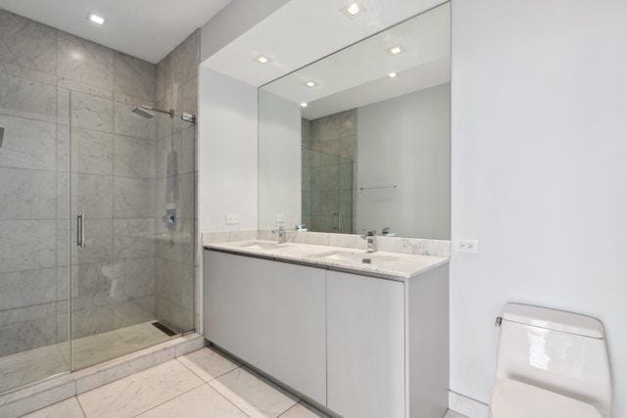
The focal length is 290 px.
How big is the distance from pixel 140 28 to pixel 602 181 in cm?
339

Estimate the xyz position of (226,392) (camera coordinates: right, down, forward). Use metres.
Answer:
(-0.56, 1.19, 1.87)

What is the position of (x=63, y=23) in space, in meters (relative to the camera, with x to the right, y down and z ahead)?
(-2.12, -1.57, 2.45)

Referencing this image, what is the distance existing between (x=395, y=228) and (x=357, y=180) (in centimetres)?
49

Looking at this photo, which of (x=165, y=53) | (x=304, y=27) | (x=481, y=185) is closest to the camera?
(x=481, y=185)

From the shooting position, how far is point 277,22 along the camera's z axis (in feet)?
6.48

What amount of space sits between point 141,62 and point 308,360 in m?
3.34

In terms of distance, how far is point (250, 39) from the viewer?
218 centimetres

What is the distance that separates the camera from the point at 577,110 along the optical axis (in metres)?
1.32

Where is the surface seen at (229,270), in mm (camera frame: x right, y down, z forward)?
(-648, 477, 2232)

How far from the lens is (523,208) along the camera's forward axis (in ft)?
4.78

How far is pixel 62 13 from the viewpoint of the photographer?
7.57 ft

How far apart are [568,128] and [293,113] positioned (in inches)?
80.7

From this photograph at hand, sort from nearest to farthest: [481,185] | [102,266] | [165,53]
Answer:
[481,185]
[102,266]
[165,53]

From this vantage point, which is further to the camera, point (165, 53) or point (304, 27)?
point (165, 53)

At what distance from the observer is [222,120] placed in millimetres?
2656

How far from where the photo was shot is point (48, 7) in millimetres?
2242

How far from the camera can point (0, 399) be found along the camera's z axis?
1.63 m

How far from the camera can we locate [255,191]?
288 cm

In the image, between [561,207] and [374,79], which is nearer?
[561,207]

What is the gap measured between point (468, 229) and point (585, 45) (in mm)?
983

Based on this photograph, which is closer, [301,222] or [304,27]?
[304,27]

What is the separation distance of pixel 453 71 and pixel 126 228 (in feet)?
9.37
